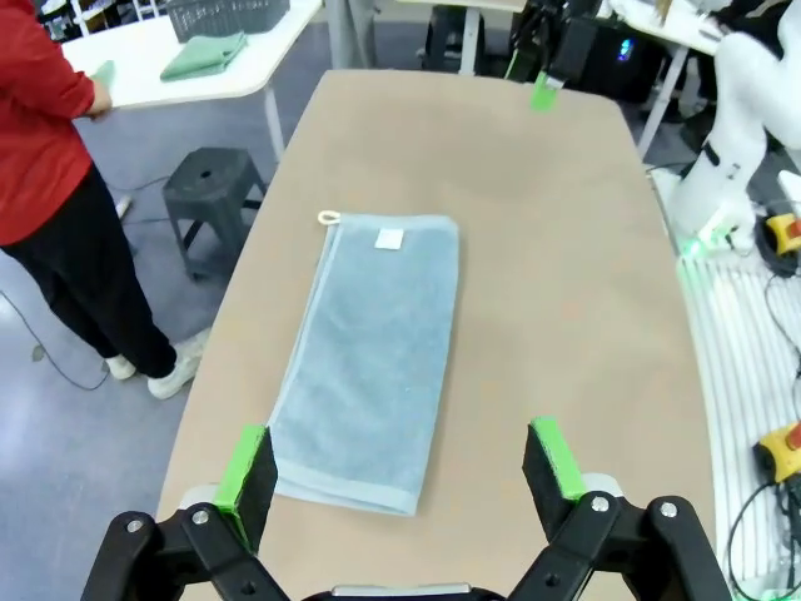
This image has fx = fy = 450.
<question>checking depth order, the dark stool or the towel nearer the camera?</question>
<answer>the towel</answer>
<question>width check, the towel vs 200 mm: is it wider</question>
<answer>no</answer>
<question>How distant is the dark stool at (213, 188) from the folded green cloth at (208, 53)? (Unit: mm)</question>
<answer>519 mm</answer>
